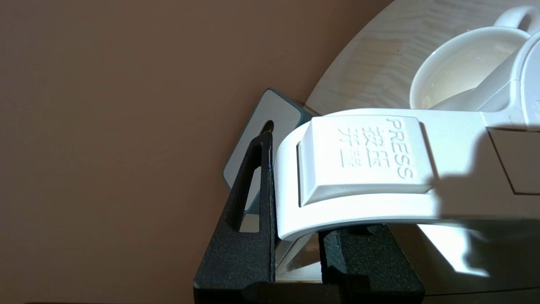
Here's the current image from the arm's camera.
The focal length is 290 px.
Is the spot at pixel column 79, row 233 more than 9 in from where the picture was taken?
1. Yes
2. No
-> 1. Yes
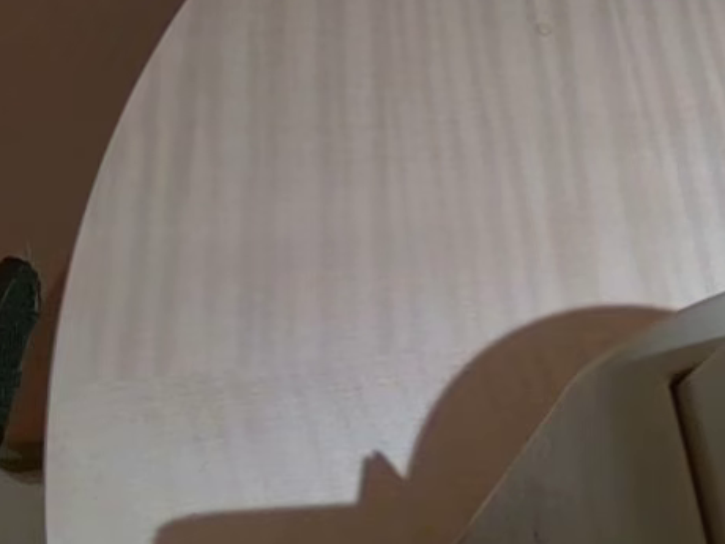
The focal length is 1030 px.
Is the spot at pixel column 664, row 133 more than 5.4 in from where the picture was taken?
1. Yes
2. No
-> 1. Yes
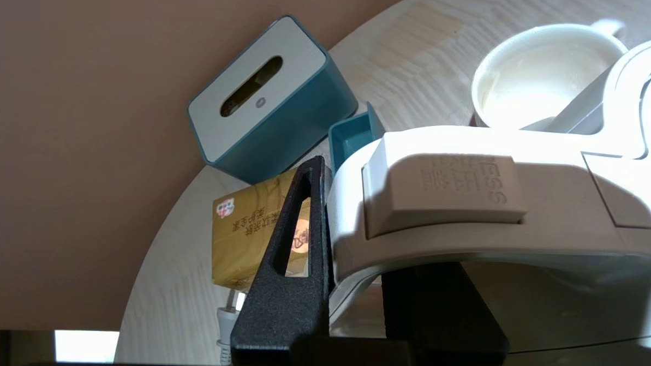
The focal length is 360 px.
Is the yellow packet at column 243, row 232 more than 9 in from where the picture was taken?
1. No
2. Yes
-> 2. Yes
